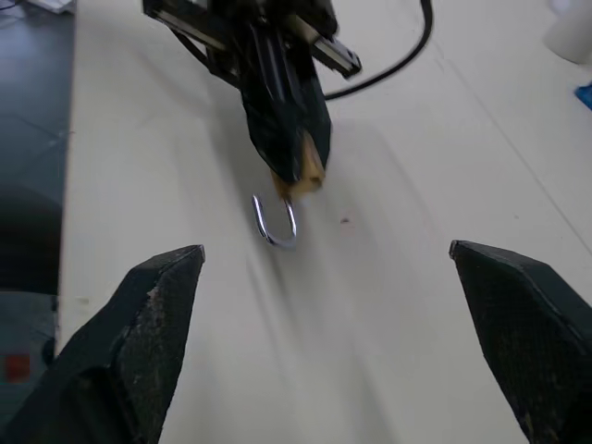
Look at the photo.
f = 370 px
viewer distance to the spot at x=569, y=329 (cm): 6
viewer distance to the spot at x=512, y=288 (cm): 7
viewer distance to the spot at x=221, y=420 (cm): 16
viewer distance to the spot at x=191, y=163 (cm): 23
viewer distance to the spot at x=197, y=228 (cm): 21
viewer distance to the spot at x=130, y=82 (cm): 26
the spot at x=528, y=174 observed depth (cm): 35
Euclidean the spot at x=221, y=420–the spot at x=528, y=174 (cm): 35
